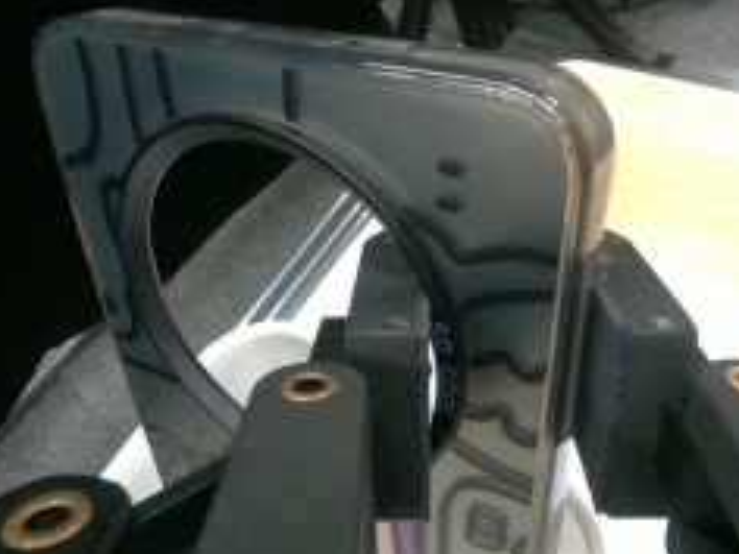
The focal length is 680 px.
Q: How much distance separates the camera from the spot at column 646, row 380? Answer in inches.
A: 3.0 in
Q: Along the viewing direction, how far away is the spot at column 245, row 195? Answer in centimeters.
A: 115.8 cm
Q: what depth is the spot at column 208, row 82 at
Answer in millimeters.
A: 93 mm
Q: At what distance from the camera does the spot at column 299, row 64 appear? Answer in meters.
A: 0.085 m
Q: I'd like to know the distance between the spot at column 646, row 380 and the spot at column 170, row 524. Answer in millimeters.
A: 54 mm
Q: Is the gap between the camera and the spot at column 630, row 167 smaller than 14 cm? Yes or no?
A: No
